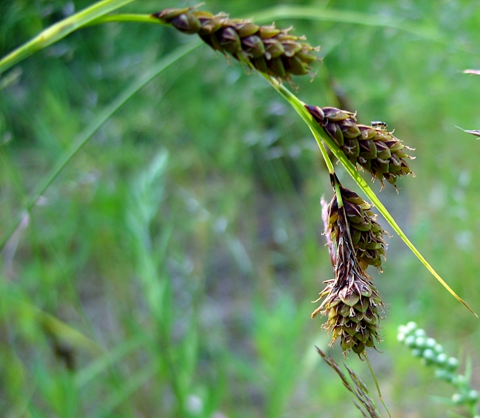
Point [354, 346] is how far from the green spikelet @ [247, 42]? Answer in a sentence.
The real-world distance between the green spikelet @ [247, 42] and point [354, 346] is approximately 1.6 inches.
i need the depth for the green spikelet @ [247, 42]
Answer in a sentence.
The depth of the green spikelet @ [247, 42] is 3.6 inches.
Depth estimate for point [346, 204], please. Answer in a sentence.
Point [346, 204] appears at a camera distance of 3.5 inches.
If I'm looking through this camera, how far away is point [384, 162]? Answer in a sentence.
The range from the camera to point [384, 162] is 3.3 inches.
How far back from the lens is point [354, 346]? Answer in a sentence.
Point [354, 346] has a depth from the camera of 3.4 inches.
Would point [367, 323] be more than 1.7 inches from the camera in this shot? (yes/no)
yes
